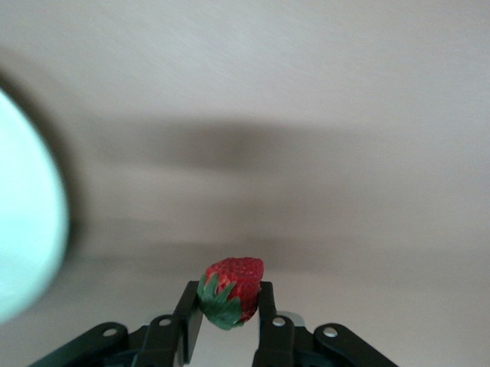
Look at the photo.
width of the strawberry? Measure in centimeters.
Answer:
around 2.9 cm
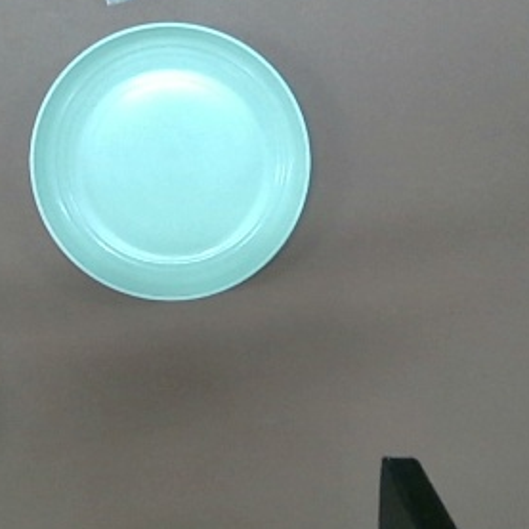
width of the mint-green plate? Measure in centimeters.
Answer:
around 19.6 cm
